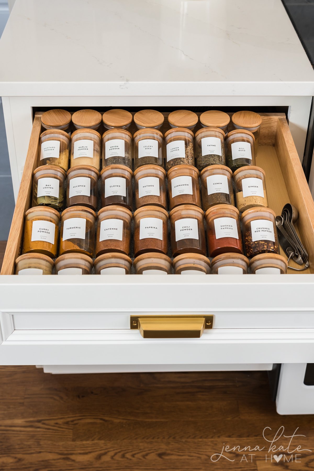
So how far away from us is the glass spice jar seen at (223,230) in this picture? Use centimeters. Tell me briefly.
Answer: About 119.8 cm.
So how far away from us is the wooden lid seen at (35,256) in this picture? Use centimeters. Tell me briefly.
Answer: About 114.1 cm.
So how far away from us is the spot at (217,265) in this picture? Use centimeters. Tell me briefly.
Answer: About 116.7 cm.
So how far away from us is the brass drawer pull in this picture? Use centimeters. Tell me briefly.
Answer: About 110.3 cm.
